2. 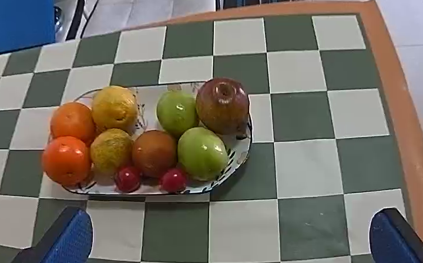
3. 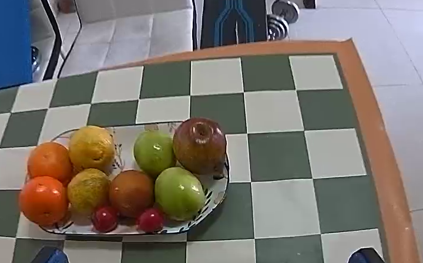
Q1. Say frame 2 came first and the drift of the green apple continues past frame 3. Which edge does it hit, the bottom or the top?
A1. The bottom

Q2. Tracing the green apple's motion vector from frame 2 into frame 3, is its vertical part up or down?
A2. Down

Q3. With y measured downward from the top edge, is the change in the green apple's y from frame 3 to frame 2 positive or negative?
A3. Negative

